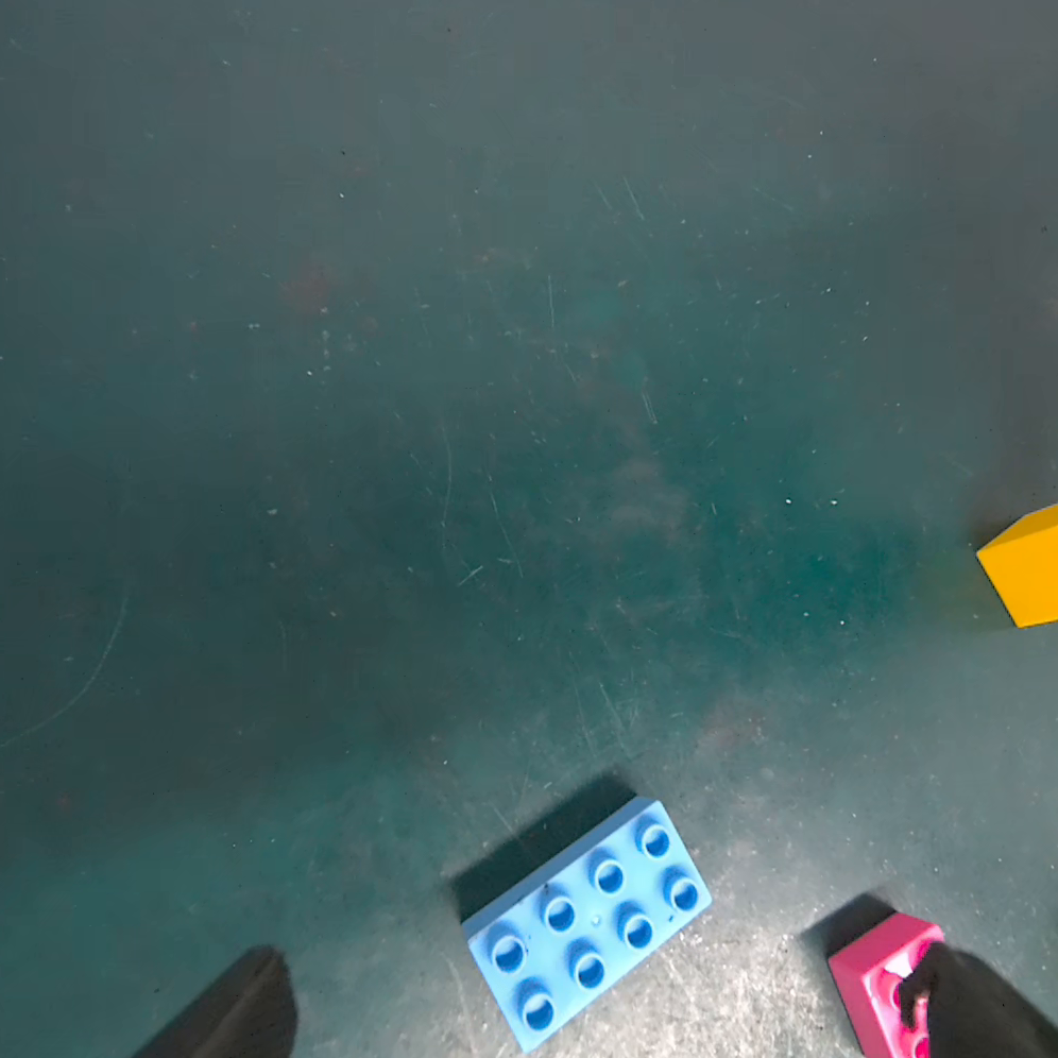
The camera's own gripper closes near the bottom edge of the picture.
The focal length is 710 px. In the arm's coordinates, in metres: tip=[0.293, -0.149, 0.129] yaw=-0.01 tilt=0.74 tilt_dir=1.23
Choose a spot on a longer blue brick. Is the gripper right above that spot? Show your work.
Longer blue brick: at (586, 924)
Going straight down, the gripper lands at: (494, 879)
Gap right in the picture ≈ 0.023 m
Gap up in the picture ≈ -0.010 m
Picture right, in the arm's axes = (cos(yaw), sin(yaw)) = (cos(-0.01), sin(-0.01)) = (1.000, -0.010)
Picture up, in the arm's axes = (-sin(yaw), cos(yaw)) = (0.010, 1.000)
Move = gap right · picture right + gap up · picture up = 0.023 · (1.000, -0.010) + (-0.010) · (0.010, 1.000) = (0.023, -0.010) m
New position = tip + move = (0.293, -0.149) + (0.023, -0.010) = (0.316, -0.159) m
Length of the move = √(0.023² + (-0.010)²) = 0.025 m
Lined up (within 0.02 m)? 0.025 ≥ 0.02, so no
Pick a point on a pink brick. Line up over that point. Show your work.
Pink brick: at (877, 990)
Going straight down, the gripper lands at: (494, 879)
Gap right in the picture ≈ 0.113 m
Gap up in the picture ≈ -0.032 m
Picture right, in the arm's axes = (cos(yaw), sin(yaw)) = (cos(-0.01), sin(-0.01)) = (1.000, -0.010)
Picture up, in the arm's axes = (-sin(yaw), cos(yaw)) = (0.010, 1.000)
Move = gap right · picture right + gap up · picture up = 0.113 · (1.000, -0.010) + (-0.032) · (0.010, 1.000) = (0.113, -0.033) m
New position = tip + move = (0.293, -0.149) + (0.113, -0.033) = (0.406, -0.182) m
Length of the move = √(0.113² + (-0.033)²) = 0.118 m
Lined up to begin with (within 0.02 m)? 0.118 ≥ 0.02, so no
